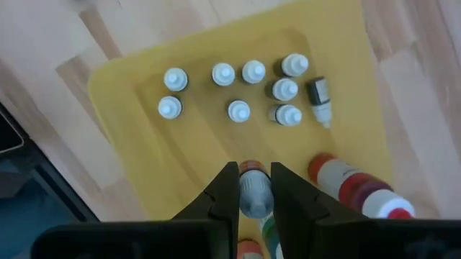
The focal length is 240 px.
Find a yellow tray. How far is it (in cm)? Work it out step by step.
Pixel: (175, 152)
Opposite edges: (107, 132), (374, 86)
Apparent size = √((374 − 107)² + (132 − 86)²) = 271 px
True size ≈ 26.5 cm
Distance = focal length × true size ÷ apparent size = 240 × 26.5 ÷ 271 = 23.5 cm
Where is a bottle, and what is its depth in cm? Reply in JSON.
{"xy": [318, 91], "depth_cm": 21.2}
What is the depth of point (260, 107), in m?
0.226
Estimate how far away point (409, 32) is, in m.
0.230
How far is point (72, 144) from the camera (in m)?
0.213
